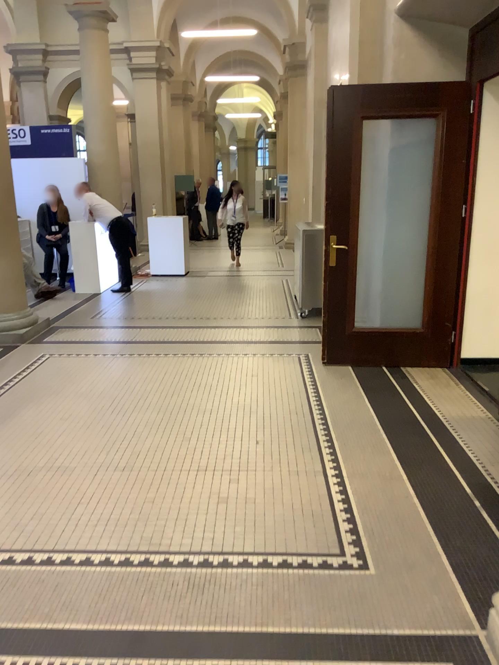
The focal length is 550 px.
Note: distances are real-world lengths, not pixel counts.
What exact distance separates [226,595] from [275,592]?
0.60 ft

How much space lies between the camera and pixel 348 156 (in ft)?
13.7

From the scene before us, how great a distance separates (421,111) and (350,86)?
0.58 meters

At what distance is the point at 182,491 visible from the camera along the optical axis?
2.70 meters

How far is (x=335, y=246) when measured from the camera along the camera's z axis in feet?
14.4

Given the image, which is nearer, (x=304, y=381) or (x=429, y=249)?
(x=304, y=381)

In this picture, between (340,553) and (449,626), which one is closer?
(449,626)

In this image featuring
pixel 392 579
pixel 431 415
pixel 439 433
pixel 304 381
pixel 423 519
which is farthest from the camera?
pixel 304 381

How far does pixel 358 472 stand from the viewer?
2.86m

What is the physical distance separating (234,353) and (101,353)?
1.17m

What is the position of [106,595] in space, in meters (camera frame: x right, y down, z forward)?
(-0.52, 0.99, 2.03)

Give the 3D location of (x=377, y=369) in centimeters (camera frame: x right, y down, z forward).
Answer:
(103, 35, 445)

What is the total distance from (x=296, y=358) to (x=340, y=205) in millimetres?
1341

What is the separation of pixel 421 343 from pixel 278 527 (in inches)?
103

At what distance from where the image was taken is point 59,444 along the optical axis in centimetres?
320

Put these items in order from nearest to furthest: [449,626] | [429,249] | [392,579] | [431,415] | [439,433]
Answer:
1. [449,626]
2. [392,579]
3. [439,433]
4. [431,415]
5. [429,249]

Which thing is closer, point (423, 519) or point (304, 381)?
point (423, 519)

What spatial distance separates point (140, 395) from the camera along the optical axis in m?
3.95

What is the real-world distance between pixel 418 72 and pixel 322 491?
3282mm

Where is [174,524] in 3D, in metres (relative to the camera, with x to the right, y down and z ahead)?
(-0.33, 0.88, 2.44)

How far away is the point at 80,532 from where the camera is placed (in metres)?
2.40

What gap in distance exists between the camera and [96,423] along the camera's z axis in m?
3.47

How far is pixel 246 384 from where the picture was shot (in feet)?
13.7
